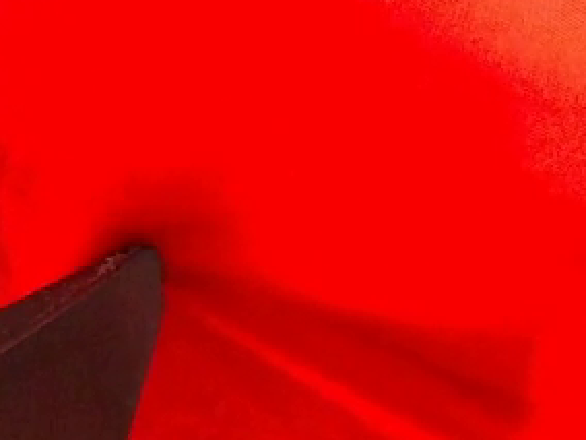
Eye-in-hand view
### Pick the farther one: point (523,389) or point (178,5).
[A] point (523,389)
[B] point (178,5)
A

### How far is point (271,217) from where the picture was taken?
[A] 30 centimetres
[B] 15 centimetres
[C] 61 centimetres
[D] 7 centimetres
B

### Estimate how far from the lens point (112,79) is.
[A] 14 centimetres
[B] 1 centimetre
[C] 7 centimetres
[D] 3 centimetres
A

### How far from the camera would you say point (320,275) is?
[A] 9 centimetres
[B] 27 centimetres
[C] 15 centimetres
C

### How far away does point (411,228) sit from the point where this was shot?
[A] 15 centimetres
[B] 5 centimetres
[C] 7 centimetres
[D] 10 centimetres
A

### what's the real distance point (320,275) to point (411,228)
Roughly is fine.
2 centimetres.

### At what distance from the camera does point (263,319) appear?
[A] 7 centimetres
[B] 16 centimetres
B

